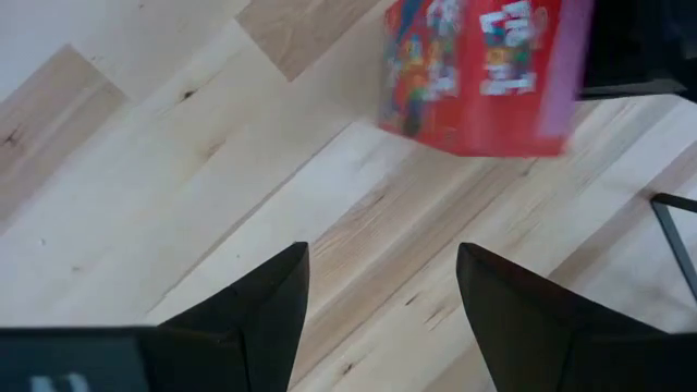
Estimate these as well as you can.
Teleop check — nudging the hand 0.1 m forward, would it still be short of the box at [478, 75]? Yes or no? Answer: no
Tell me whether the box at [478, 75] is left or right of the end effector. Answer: Right for the box at [478, 75].
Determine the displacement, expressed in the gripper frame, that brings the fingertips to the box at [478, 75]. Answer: It's 0.038 m to the right, 0.053 m up and 0.045 m forward.
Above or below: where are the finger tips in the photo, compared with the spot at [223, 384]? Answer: In the photo, the finger tips are above the spot at [223, 384].
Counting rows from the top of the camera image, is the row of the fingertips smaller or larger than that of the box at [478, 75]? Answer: The row number is larger for the fingertips.
